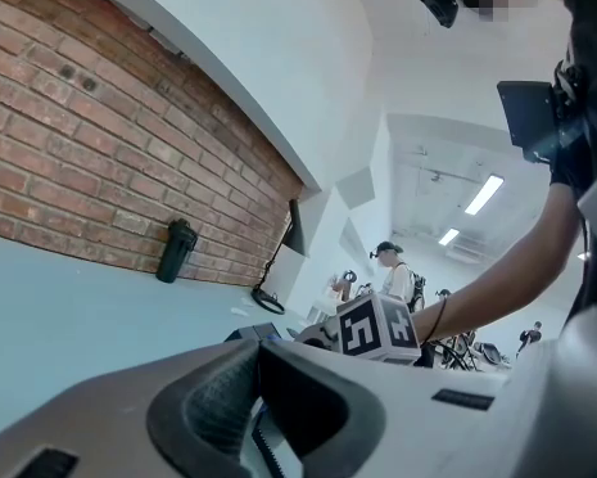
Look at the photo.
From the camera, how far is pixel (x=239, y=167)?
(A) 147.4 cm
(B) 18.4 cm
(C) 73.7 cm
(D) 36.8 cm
C
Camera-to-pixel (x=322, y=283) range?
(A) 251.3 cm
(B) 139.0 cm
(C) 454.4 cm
B
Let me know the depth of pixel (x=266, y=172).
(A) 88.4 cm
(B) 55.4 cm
A
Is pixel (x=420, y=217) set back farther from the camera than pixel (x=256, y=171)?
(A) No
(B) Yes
B
